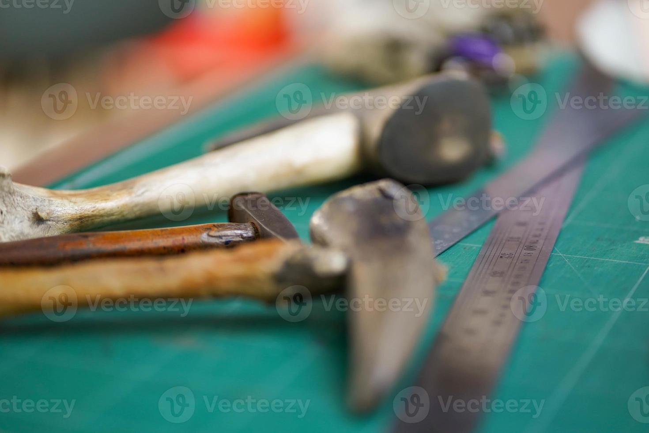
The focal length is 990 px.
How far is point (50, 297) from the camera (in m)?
0.419
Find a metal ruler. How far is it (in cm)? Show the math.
Location: (541, 161)
Edges: (436, 247), (611, 85)
Apparent size = √((611 − 436)² + (247 − 85)²) = 238 px
Physical size ≈ 14.4 cm
Distance from the camera = focal length × physical size / apparent size = 990 × 14.4 / 238 = 59.9 cm
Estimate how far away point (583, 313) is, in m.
0.437
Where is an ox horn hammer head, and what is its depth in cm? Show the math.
Location: (379, 279)
Edges: (375, 182), (385, 394)
Apparent size = √((385 − 375)² + (394 − 182)²) = 212 px
Physical size ≈ 8.8 cm
Distance from the camera = focal length × physical size / apparent size = 990 × 8.8 / 212 = 41.1 cm
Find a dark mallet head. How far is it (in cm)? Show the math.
Location: (431, 131)
Edges: (367, 153), (489, 112)
Apparent size = √((489 − 367)² + (153 − 112)²) = 129 px
Physical size ≈ 7.0 cm
Distance from the camera = focal length × physical size / apparent size = 990 × 7.0 / 129 = 53.7 cm
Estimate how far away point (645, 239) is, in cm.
49.3
